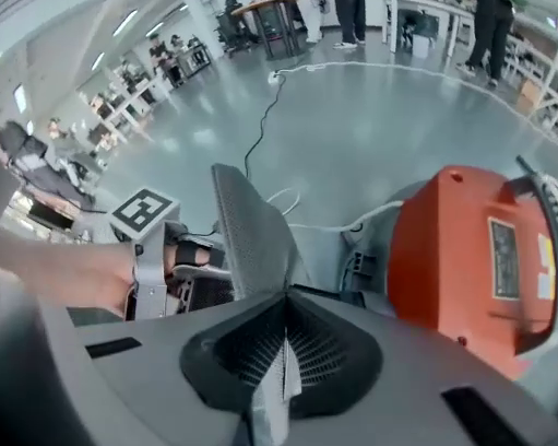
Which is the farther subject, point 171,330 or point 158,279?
point 158,279

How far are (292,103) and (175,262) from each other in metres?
1.192

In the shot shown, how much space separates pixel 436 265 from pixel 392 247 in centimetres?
6.2

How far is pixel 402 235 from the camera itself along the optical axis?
0.408ft

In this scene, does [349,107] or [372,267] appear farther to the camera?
[349,107]

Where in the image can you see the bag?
(249, 227)

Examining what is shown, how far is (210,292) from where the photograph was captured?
17.8 centimetres

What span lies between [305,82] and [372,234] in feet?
4.850

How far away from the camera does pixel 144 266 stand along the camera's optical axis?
0.430ft

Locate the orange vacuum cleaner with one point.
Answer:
(473, 253)

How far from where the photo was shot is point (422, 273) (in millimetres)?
87

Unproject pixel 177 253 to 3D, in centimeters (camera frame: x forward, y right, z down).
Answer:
(16.5, -10.9, 3.3)

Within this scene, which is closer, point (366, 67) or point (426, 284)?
point (426, 284)

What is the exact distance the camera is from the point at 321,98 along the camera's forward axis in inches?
36.32

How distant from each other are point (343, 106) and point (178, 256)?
1126 millimetres

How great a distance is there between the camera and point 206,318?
70 mm

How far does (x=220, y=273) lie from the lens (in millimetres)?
167

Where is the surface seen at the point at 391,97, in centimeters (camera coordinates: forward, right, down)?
(79.2, 74.8, -82.7)

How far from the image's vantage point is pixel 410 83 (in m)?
0.831
